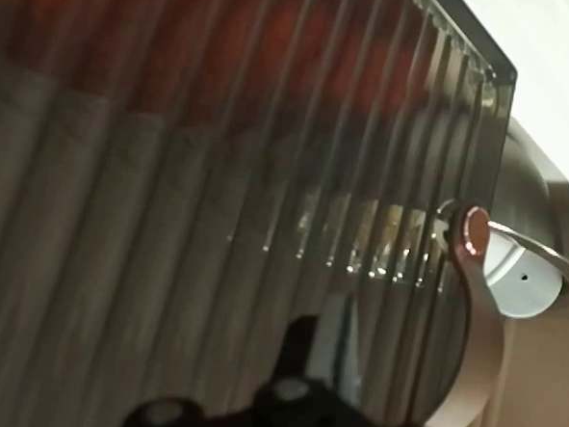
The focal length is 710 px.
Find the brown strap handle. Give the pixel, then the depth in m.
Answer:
[482,330], 0.203 m

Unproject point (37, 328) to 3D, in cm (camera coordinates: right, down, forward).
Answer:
(-4.8, 2.3, 15.1)

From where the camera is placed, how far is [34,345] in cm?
15.1

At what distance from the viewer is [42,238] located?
151mm

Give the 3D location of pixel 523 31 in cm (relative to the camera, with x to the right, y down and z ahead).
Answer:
(9.2, -7.1, 26.4)

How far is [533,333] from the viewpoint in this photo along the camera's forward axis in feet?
1.472

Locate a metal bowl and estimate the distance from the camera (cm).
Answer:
(520, 186), 32.3 cm

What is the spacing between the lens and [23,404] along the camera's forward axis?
0.149 meters

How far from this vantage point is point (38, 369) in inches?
5.93

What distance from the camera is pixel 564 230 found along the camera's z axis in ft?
1.174

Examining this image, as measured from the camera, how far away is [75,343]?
0.513ft

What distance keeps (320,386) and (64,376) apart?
0.204 ft

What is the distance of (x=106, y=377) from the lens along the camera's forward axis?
160mm

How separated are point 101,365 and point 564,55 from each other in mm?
229
